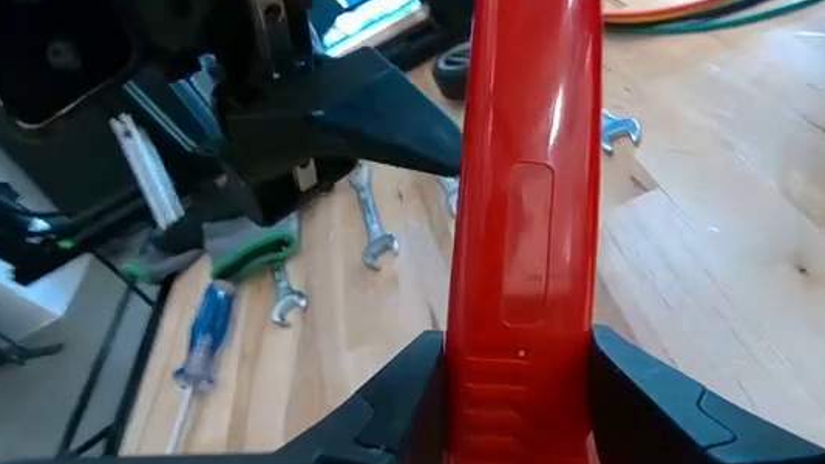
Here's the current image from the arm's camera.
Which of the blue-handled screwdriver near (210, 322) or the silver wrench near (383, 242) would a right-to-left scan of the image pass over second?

the blue-handled screwdriver

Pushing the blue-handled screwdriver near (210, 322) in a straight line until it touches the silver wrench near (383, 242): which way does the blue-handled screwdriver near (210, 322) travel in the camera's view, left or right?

right

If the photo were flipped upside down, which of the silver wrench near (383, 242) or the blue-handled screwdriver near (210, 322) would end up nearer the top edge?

the blue-handled screwdriver

